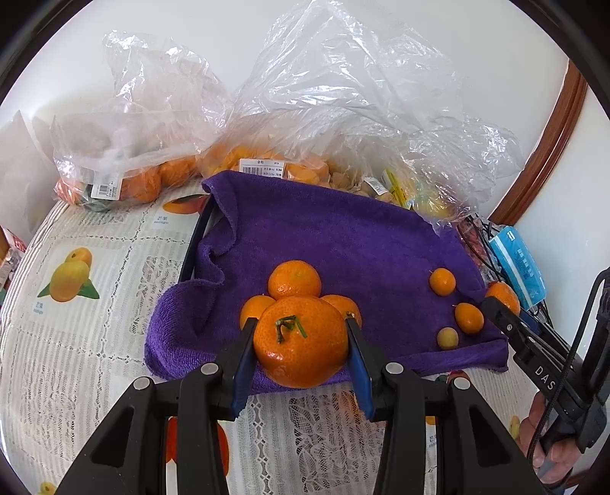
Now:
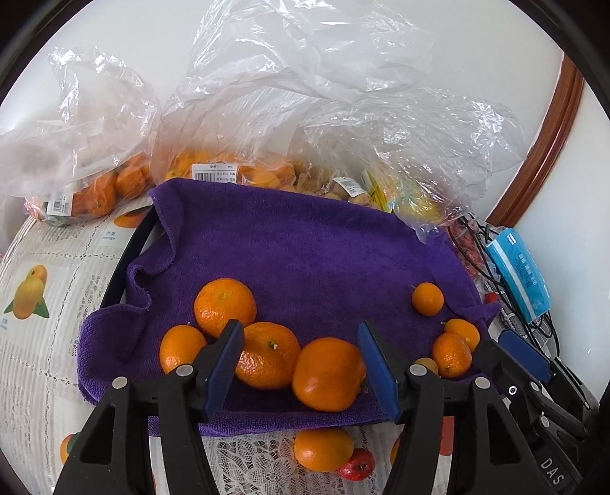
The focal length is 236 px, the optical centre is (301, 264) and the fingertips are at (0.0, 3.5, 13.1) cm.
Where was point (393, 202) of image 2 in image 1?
[412, 200]
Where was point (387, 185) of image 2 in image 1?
[408, 186]
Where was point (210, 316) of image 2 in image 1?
[286, 290]
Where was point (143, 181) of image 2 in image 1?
[188, 171]
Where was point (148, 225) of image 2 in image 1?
[208, 212]
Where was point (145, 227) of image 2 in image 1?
[206, 213]
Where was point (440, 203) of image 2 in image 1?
[454, 203]
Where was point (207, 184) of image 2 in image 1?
[257, 178]
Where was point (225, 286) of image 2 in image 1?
[299, 266]
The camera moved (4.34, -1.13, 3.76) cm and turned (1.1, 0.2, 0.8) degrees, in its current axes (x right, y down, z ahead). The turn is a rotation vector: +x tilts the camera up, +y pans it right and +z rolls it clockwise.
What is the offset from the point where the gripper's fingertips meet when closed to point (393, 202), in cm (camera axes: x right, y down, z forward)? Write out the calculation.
In image 1: (412, 200)
Lens distortion: too large to triangulate
Estimated depth ≈ 24.9 cm
Right of the camera ≈ 10.5 cm
Down from the camera ≈ -7.1 cm
From the fingertips = (right, down, depth) − fingertips = (10.5, -7.1, 24.9) − (0.0, 3.5, 13.1) = (10.5, -10.6, 11.8) cm
Between the fingers? no
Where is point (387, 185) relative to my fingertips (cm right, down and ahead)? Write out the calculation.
In image 1: (408, 186)
Lens distortion: too large to triangulate
Estimated depth ≈ 23.9 cm
Right of the camera ≈ 9.5 cm
Down from the camera ≈ -8.8 cm
From the fingertips = (right, down, depth) − fingertips = (9.5, -8.8, 23.9) − (0.0, 3.5, 13.1) = (9.5, -12.3, 10.8) cm
Between the fingers? no
